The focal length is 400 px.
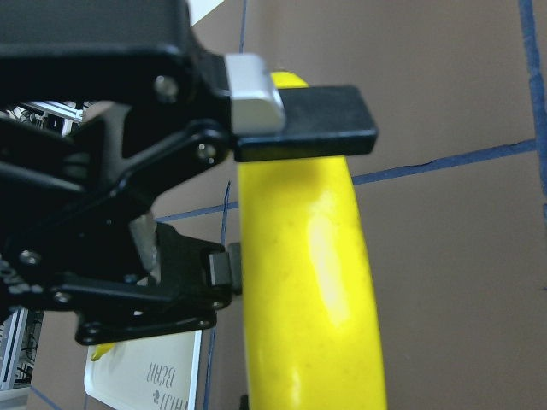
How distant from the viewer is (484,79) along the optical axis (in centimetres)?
34.4

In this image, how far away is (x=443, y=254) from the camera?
33.7 centimetres

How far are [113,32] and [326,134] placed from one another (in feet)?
0.202

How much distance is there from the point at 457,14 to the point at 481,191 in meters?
0.178

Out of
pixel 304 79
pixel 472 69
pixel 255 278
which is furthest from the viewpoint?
pixel 304 79

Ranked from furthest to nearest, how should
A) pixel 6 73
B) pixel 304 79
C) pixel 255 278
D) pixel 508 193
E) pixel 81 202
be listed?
pixel 304 79, pixel 508 193, pixel 255 278, pixel 81 202, pixel 6 73

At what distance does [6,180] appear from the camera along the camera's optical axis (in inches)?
4.13

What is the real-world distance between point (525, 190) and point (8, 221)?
1.080 ft

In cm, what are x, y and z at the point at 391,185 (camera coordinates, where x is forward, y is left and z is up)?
(38.8, -11.4, 1.8)

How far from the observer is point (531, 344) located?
278 mm

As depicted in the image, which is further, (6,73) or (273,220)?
(273,220)

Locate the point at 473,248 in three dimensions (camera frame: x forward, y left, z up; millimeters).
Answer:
(320, -161, -37)

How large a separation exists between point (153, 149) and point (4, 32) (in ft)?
0.130

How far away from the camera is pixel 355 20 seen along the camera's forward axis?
0.472 meters

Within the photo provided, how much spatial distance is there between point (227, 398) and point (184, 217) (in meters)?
0.292

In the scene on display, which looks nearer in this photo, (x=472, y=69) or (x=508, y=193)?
(x=508, y=193)

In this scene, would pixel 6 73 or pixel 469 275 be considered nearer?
pixel 6 73

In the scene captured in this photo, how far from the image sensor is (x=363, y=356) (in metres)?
0.120

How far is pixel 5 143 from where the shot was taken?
109mm

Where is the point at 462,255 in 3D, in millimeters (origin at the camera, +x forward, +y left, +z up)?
(325, -155, -43)

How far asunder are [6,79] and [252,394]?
0.109m

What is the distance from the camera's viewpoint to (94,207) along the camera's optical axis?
0.369 ft

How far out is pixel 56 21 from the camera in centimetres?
8.0
